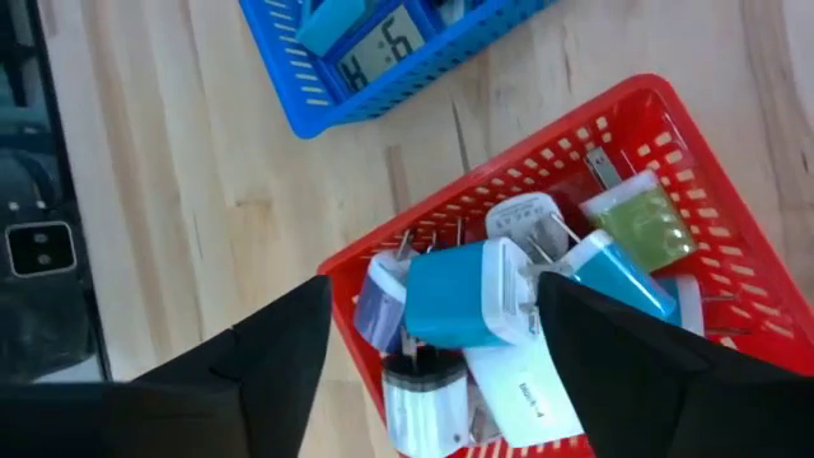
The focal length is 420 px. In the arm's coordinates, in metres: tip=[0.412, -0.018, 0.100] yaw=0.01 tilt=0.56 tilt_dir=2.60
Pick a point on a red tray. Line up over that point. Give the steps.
Red tray: pixel (510, 166)
Spot straight below the gripper: (483, 279)
Offset right in the picture ≈ 0.002 m
Offset up in the picture ≈ 0.038 m
Picture right, in the arm's axes = (cos(yaw), sin(yaw)) = (cos(0.01), sin(0.01)) = (1.000, 0.010)
Picture up, in the arm's axes = (-sin(yaw), cos(yaw)) = (-0.010, 1.000)
Move = offset right · picture right + offset up · picture up = 0.002 · (1.000, 0.010) + 0.038 · (-0.010, 1.000) = (0.002, 0.038) m
Target = tip + move = (0.412, -0.018) + (0.002, 0.038) = (0.414, 0.020) m
Length of the move = √(0.002² + 0.038²) = 0.038 m
Lined up to begin with (within 0.02 m)? 0.038 ≥ 0.02, so no
